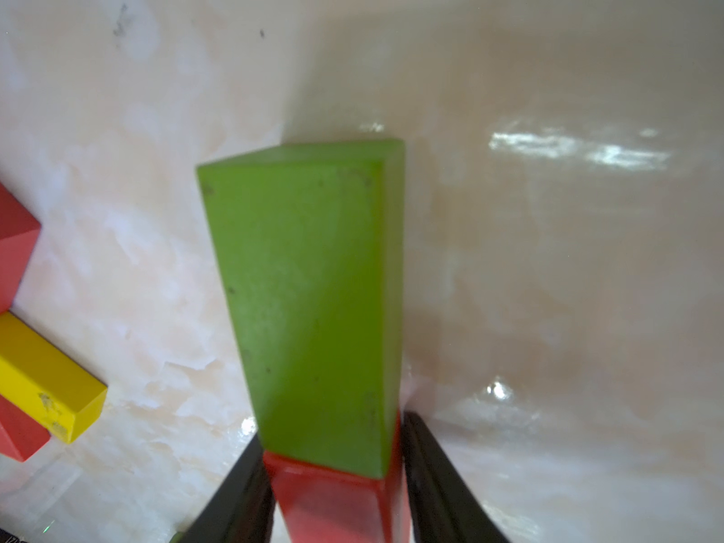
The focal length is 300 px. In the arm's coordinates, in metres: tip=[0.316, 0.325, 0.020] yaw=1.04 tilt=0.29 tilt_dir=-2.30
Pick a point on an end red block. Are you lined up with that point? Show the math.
End red block: pixel (337, 507)
Spot straight below the gripper: (339, 435)
Error right in the picture ≈ 0.006 m
Error up in the picture ≈ 0.004 m
Picture right, in the arm's axes = (cos(yaw), sin(yaw)) = (cos(1.04), sin(1.04)) = (0.506, 0.862)
Picture up, in the arm's axes = (-sin(yaw), cos(yaw)) = (-0.862, 0.506)
Move = error right × picture right + error up × picture up = 0.006 × (0.506, 0.862) + 0.004 × (-0.862, 0.506) = (0.000, 0.007) m
Goal = tip + move = (0.316, 0.325) + (0.000, 0.007) = (0.316, 0.332) m
Length of the move = √(0.000² + 0.007²) = 0.007 m
Lined up (within 0.02 m)? 0.007 < 0.02, so yes
